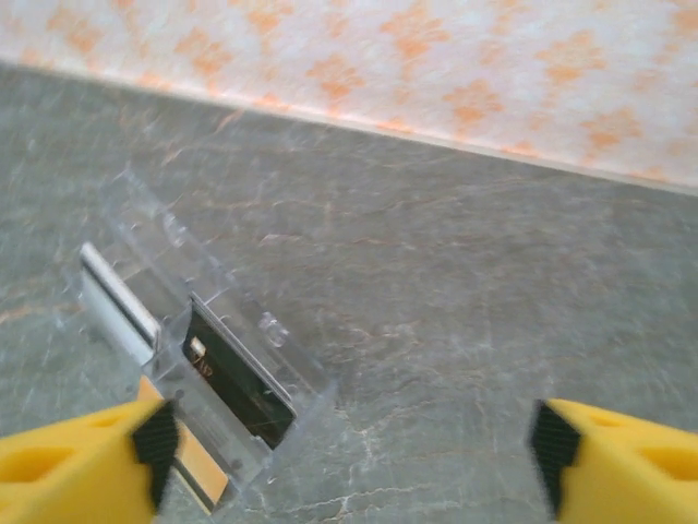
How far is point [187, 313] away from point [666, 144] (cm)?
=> The distance separating point [187, 313] and point [666, 144] is roughly 48.0 cm.
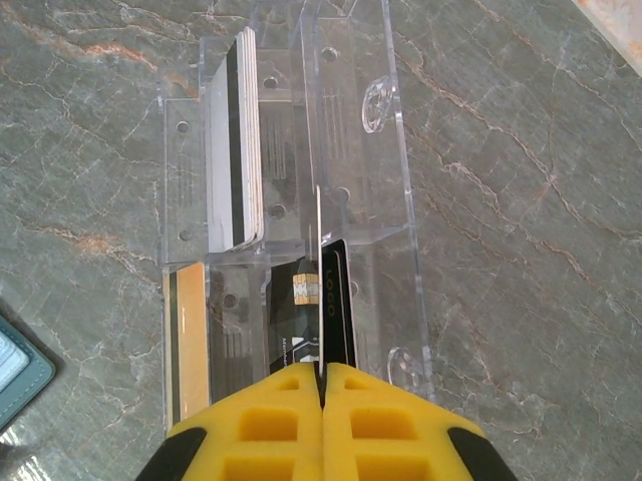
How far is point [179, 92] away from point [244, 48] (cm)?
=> The distance separating point [179, 92] and point [244, 48] is roughly 8.7 cm.
